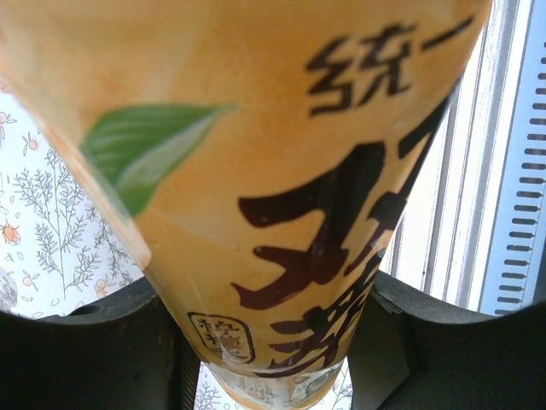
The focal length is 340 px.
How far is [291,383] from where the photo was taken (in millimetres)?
101

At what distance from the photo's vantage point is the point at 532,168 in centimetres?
25.8

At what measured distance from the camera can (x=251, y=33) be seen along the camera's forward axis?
39 mm

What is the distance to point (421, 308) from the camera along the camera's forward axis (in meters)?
0.078

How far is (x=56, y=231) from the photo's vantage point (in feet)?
1.020

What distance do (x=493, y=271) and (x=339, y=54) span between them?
11.84 inches

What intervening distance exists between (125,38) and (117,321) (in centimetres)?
5.1

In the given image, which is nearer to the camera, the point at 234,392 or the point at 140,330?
the point at 140,330

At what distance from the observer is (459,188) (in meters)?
0.266

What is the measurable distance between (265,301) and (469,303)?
27.8 cm

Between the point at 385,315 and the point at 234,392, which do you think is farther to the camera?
the point at 234,392

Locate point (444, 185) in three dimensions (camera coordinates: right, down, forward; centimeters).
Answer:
(14.1, -1.6, 26.8)

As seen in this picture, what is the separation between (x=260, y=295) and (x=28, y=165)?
32.8 centimetres

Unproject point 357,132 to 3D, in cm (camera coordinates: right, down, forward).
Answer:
(1.2, -1.0, 4.6)

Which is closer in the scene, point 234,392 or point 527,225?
point 234,392

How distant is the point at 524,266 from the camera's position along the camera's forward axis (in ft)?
0.885

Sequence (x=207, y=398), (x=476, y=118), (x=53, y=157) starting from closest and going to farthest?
(x=476, y=118)
(x=53, y=157)
(x=207, y=398)

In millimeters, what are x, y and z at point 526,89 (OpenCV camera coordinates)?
(194, -88, 250)

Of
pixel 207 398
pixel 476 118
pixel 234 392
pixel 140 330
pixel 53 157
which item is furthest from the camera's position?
pixel 207 398

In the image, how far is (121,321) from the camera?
66 millimetres

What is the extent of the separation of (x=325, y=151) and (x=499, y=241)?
28.7 cm

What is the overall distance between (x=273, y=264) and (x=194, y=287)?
0.019m

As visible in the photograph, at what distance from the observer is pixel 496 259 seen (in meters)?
0.271
